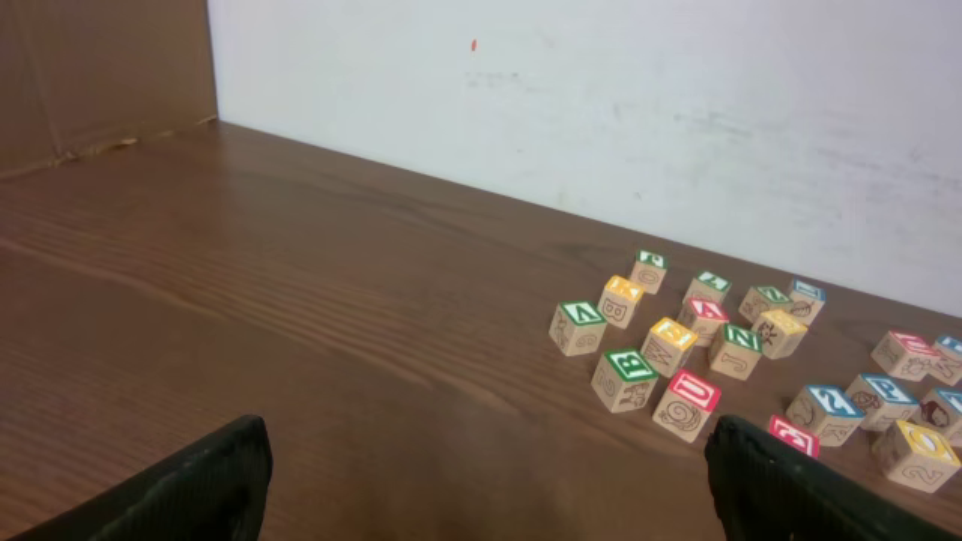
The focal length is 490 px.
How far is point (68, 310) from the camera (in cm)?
33.0
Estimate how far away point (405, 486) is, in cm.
26.5
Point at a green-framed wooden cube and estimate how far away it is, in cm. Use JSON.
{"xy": [626, 376], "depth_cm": 32.6}
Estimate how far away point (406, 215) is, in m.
0.536
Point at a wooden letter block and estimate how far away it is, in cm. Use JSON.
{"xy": [686, 406], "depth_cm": 31.8}
